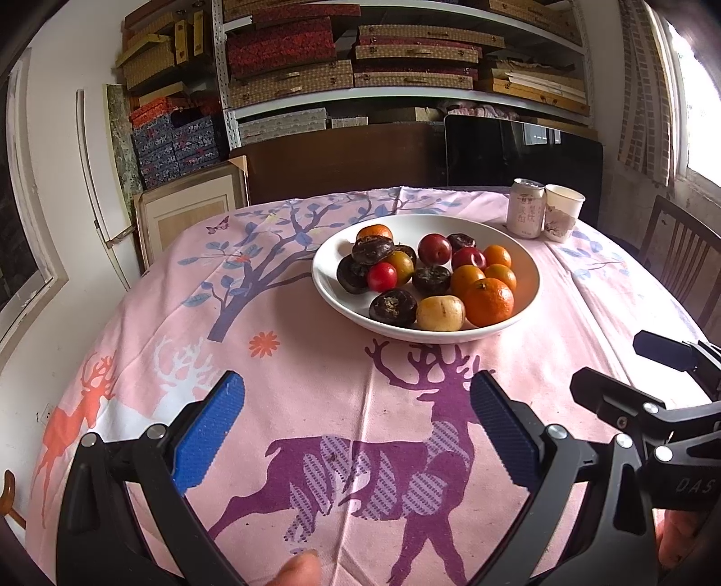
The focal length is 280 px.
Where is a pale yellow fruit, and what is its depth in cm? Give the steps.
Location: (440, 313)
Edges: (440, 296), (440, 331)
Span in the image = 331 − 296 = 35 px
Real span ≈ 2.7 cm
Distance from the camera = focal length × real span / span in the image = 280 × 2.7 / 35 = 21.6 cm
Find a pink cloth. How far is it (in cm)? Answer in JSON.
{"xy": [316, 361], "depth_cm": 23.5}
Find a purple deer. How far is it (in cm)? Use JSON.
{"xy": [361, 469], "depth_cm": 15.6}
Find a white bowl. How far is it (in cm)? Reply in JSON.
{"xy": [527, 257], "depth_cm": 28.2}
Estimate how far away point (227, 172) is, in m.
1.02
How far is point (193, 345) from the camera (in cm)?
25.5
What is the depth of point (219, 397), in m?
0.09
